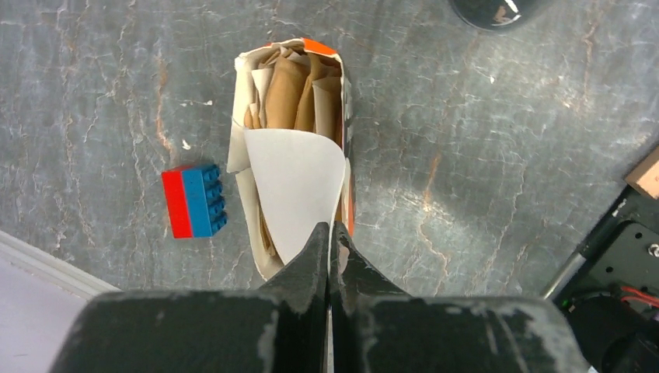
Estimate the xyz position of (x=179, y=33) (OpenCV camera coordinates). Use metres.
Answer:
(-0.139, -0.139, 0.300)

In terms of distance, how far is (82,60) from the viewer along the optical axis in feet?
1.020

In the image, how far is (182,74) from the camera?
0.308 metres

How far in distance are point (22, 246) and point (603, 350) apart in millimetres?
569

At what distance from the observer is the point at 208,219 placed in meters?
0.307

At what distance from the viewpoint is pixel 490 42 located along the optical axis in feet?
0.937

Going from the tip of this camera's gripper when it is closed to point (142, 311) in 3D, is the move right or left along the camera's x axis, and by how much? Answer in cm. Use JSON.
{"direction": "left", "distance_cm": 1.7}

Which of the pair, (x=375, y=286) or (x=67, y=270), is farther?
(x=67, y=270)

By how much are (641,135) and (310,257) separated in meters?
0.347

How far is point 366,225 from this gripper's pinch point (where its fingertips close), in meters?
0.186

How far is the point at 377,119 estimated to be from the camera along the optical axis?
1.006ft

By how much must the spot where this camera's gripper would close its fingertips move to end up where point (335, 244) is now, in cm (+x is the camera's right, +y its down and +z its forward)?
(0.2, 0.1, -3.4)

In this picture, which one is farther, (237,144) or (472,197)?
(472,197)

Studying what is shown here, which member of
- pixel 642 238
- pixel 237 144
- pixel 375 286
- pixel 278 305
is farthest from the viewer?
pixel 642 238

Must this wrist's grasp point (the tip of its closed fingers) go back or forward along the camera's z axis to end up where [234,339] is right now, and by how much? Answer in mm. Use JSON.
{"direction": "back", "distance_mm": 118}

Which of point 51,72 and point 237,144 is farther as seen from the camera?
point 51,72

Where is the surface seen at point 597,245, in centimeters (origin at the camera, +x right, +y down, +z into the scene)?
(25.4, 5.6, 32.2)

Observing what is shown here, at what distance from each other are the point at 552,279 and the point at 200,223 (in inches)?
13.62

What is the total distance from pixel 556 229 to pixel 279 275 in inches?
12.77

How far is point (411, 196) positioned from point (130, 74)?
0.942 feet

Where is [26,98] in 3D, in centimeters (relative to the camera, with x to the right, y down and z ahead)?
(-29.8, -8.6, 32.3)

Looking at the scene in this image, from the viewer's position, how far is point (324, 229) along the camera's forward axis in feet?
0.435

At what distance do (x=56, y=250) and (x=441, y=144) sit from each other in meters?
0.416

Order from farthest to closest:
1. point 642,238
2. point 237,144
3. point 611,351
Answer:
1. point 642,238
2. point 611,351
3. point 237,144

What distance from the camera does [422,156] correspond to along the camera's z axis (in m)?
0.312

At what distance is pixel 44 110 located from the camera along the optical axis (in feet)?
1.064

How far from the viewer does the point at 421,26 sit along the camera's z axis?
28.6cm
